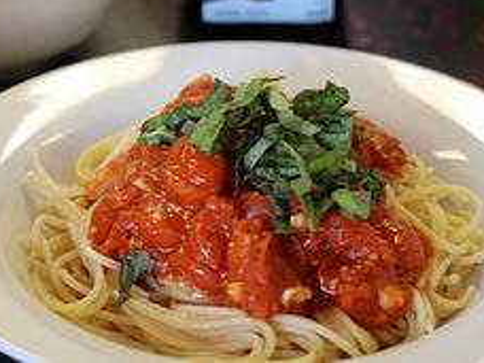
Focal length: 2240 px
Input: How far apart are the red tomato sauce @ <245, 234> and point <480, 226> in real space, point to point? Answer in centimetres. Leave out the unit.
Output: 10
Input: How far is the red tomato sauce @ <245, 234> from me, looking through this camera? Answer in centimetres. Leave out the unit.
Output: 74
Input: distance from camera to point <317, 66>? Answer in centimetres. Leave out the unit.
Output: 85
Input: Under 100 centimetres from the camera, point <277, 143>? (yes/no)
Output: Yes
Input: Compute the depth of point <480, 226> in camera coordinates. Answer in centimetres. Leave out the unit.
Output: 79
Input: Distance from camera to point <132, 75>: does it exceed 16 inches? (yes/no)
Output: Yes
